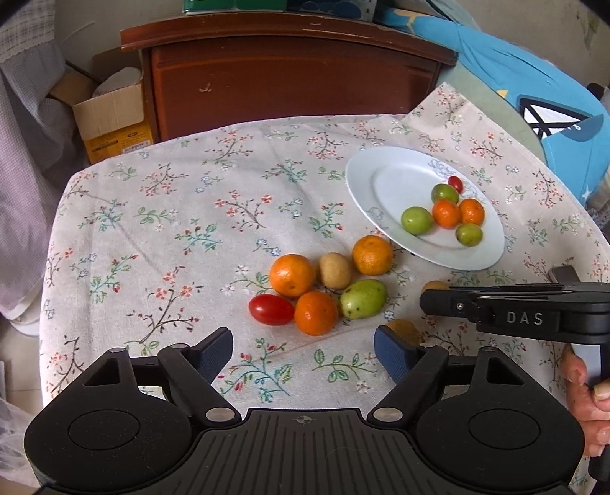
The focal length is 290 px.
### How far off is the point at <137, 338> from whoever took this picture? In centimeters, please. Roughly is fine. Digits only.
17

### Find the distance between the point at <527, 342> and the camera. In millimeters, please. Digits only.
202

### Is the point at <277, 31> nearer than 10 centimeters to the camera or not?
no

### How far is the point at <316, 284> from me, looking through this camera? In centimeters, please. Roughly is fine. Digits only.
22

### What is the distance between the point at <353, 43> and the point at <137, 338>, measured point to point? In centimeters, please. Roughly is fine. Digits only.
41

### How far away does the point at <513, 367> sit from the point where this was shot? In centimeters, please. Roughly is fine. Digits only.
7

